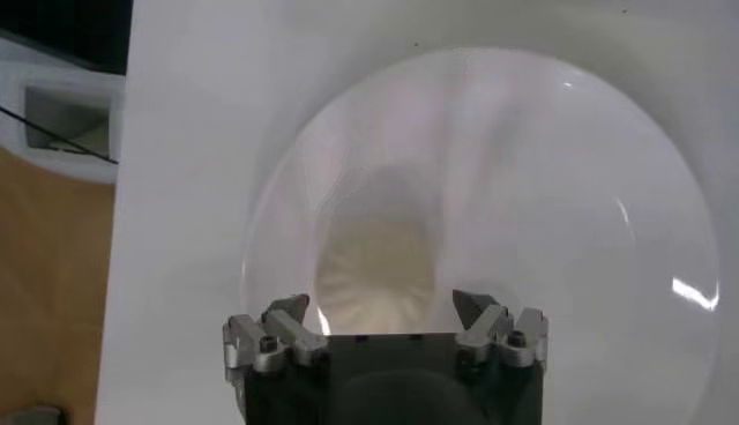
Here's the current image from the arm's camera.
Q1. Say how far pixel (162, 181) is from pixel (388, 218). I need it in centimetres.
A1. approximately 16.3 cm

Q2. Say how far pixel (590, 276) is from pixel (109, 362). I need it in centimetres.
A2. approximately 35.0 cm

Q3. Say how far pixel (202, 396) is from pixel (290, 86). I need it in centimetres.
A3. approximately 23.0 cm

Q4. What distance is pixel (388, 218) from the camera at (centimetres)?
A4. approximately 26.9 cm

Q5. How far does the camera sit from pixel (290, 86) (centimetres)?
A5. approximately 27.2 cm

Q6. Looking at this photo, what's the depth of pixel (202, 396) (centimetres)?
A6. approximately 26.8 cm

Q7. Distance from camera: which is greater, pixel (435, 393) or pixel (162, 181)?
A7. pixel (162, 181)

